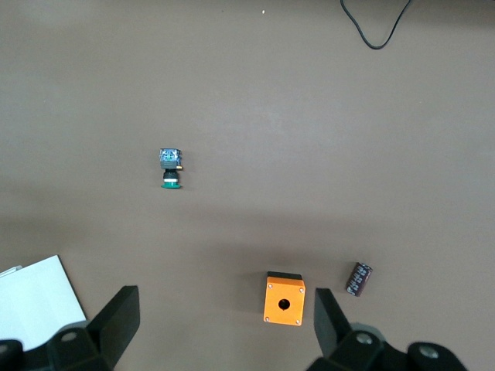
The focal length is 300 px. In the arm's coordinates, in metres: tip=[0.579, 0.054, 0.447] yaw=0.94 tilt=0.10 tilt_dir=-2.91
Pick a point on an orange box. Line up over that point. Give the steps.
Orange box: at (286, 289)
Where the gripper would land: (259, 205)
Error right in the picture ≈ 0.050 m
Error up in the picture ≈ -0.154 m
Picture right, in the arm's axes = (cos(yaw), sin(yaw)) = (cos(0.94), sin(0.94)) = (0.590, 0.808)
Picture up, in the arm's axes = (-sin(yaw), cos(yaw)) = (-0.808, 0.590)
Move = error right × picture right + error up × picture up = 0.050 × (0.590, 0.808) + (-0.154) × (-0.808, 0.590) = (0.154, -0.050) m
Goal = tip + move = (0.579, 0.054) + (0.154, -0.050) = (0.733, 0.004) m
Distance to move = √(0.154² + (-0.050)²) = 0.162 m
Lined up before moving (within 0.02 m)? 0.162 ≥ 0.02, so no
